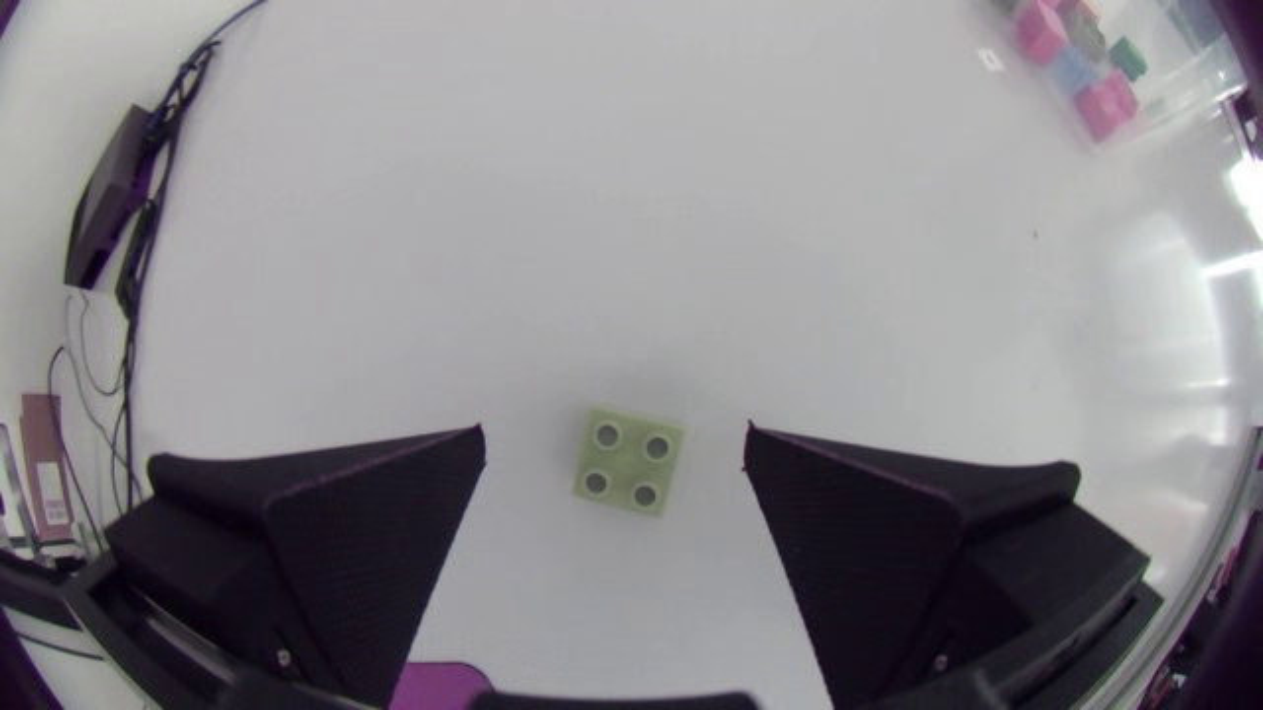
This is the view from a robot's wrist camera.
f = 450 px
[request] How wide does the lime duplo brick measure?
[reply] About 1.2 inches, judging by the image.
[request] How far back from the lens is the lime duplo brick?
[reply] Estimated at 5.6 inches.
